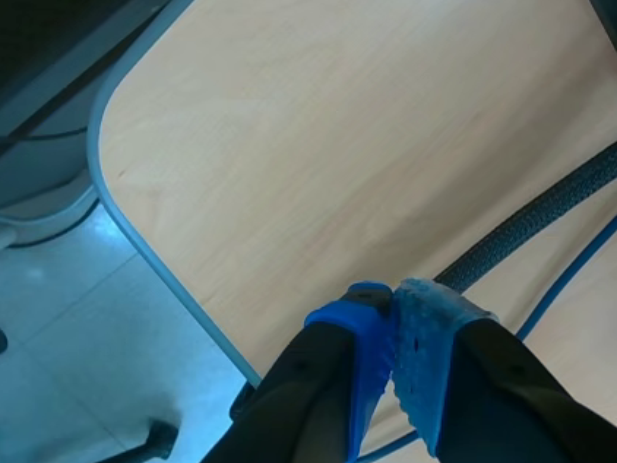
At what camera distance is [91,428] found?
113.1 cm

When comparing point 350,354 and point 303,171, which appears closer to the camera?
point 350,354

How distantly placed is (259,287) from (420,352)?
191mm

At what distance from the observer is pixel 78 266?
1062 millimetres

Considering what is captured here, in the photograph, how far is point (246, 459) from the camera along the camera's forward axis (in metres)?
0.069

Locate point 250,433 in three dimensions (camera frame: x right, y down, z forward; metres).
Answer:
(-0.008, 0.027, 0.075)

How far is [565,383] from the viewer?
1.001 feet

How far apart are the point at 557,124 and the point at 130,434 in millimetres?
1078

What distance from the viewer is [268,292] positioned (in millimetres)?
300

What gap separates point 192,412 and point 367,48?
98.2cm

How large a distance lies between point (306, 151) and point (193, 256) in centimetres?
7.8

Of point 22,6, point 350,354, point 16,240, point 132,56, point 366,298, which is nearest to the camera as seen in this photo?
point 350,354

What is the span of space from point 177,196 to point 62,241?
0.850m

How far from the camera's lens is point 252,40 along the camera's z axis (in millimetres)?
274

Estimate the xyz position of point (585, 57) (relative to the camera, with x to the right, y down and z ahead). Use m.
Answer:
(0.130, -0.082, 0.269)

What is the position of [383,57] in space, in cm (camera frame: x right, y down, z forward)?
(3.5, -8.0, 27.3)

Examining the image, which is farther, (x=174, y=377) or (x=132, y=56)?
(x=174, y=377)

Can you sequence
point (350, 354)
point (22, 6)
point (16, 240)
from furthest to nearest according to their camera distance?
point (16, 240), point (22, 6), point (350, 354)

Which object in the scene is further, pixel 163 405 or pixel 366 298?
pixel 163 405

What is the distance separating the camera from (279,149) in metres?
0.284

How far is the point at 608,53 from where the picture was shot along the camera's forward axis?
26.8 cm

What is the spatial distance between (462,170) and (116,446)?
1.075m

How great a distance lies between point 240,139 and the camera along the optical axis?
284mm
